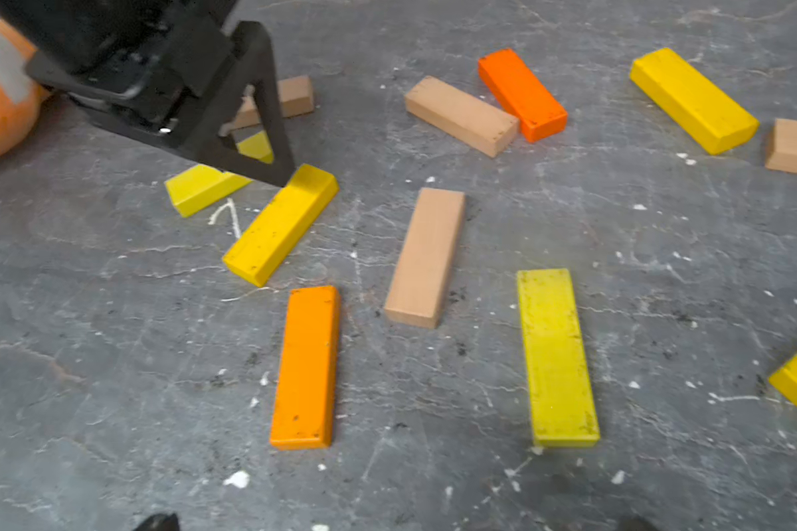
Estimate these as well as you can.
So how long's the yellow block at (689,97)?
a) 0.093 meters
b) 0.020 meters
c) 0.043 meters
a
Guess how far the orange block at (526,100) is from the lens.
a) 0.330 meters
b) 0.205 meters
a
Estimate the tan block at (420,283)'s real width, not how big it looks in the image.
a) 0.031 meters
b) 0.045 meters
a
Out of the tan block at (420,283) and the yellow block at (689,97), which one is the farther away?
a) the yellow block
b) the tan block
a
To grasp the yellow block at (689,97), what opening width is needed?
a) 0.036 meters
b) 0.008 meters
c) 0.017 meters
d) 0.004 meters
a
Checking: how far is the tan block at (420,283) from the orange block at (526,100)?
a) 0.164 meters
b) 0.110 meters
a
